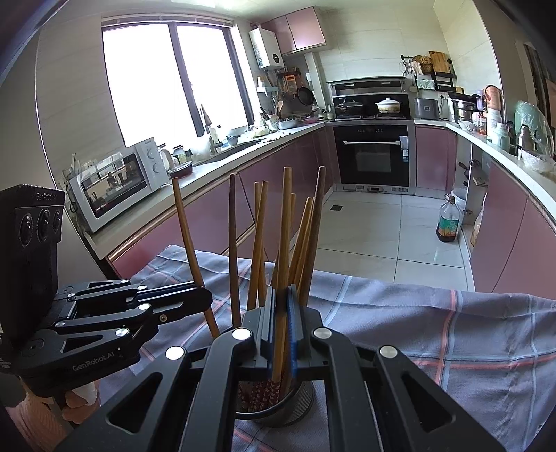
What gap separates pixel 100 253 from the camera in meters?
0.51

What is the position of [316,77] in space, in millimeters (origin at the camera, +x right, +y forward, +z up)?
(442, 1948, 1934)

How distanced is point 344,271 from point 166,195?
1093 millimetres

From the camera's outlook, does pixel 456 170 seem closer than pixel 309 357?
No

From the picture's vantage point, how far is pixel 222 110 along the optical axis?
1673mm

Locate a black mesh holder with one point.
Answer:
[302, 400]

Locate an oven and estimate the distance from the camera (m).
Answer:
[374, 153], 1.827 m

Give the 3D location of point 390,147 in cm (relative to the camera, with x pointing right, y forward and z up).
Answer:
(106.0, 169.9, 88.9)

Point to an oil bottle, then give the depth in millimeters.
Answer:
[448, 219], 1150 millimeters

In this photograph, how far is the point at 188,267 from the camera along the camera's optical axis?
424 mm

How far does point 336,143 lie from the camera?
195.6 centimetres

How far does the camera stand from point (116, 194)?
68.5cm

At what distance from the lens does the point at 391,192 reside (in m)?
1.97

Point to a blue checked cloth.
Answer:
[434,330]

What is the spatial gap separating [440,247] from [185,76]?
2356mm

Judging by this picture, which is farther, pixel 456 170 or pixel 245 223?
pixel 456 170

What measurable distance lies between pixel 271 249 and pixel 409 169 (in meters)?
1.56

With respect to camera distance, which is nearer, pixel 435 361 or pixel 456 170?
pixel 435 361

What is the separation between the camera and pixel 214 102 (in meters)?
1.57

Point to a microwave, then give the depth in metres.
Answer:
(117, 181), 0.675 metres

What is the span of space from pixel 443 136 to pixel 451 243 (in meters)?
0.99

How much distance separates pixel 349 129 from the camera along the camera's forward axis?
1805 mm
